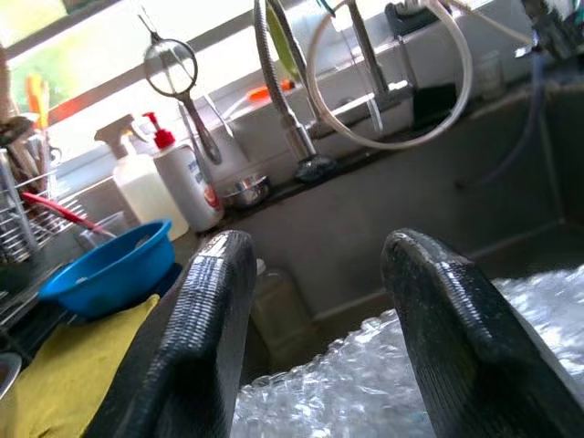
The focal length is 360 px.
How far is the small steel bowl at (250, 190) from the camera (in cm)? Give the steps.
Real span ≈ 8.2 cm
Opposite edges: (223, 204), (269, 181)
Span in pixels = sqrt((269 - 223)^2 + (204 - 181)^2) = 51 px
Distance = focal length * real span / span in pixels = 360 * 8.2 / 51 = 57.9 cm
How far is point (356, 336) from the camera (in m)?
0.148
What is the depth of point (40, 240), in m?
0.484
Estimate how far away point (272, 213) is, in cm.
56.8
